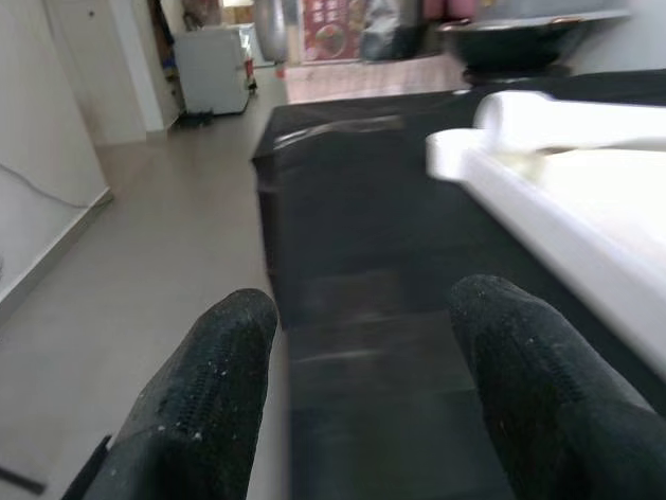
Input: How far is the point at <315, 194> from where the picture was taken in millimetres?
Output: 423
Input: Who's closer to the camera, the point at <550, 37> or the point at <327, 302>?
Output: point at <327, 302>
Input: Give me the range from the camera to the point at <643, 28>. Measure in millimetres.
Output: 934
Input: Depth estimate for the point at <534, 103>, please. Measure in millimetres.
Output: 359
